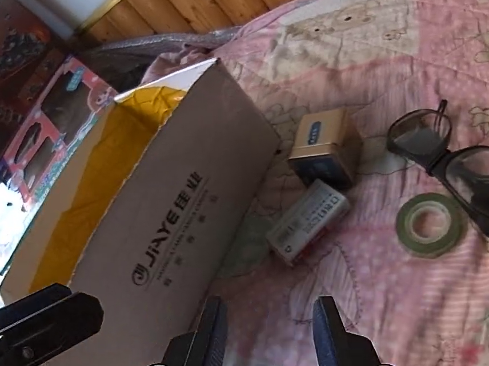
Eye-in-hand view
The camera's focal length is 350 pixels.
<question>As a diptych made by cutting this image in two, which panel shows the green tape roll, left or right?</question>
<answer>right</answer>
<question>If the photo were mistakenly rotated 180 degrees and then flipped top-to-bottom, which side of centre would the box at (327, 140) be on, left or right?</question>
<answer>left</answer>
